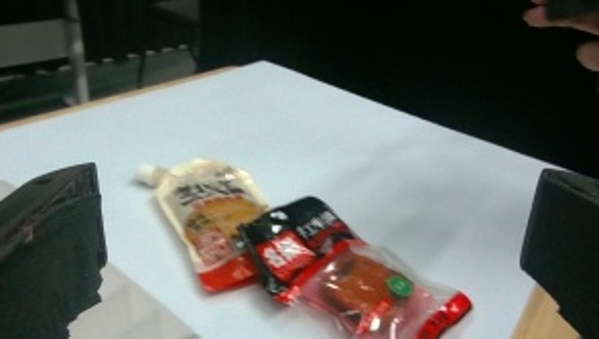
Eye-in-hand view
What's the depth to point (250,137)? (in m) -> 0.52 m.
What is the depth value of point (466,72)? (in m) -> 1.19 m.
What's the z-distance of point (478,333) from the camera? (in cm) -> 31 cm.
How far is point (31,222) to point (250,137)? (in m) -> 0.46 m.
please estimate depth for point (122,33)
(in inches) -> 92 in.
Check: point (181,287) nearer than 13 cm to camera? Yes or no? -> No.
